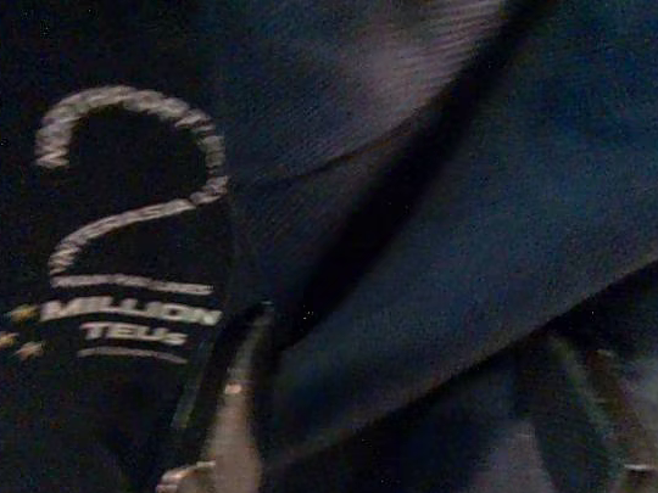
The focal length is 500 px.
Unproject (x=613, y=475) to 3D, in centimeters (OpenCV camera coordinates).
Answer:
(3.8, 3.0, 6.3)

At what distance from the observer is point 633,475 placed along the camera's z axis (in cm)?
6.2

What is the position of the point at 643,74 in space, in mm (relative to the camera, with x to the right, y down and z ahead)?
(48, -26, 73)

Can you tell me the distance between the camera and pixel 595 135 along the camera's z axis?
0.247ft

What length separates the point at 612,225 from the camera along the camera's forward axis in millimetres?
72

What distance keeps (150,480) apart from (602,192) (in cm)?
7.5

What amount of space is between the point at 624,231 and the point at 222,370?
0.219 ft

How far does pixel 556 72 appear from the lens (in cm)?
8.2

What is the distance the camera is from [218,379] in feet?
0.26

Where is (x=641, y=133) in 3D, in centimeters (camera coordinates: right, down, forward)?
(4.7, -1.7, 7.1)

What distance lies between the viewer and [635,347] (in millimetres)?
86

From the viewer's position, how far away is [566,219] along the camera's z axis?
7.5 cm

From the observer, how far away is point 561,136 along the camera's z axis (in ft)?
0.26

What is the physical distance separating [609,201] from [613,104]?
0.02m

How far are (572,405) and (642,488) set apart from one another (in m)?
0.02

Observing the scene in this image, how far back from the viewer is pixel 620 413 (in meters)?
0.07

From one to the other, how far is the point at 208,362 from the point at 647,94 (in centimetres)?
8.1
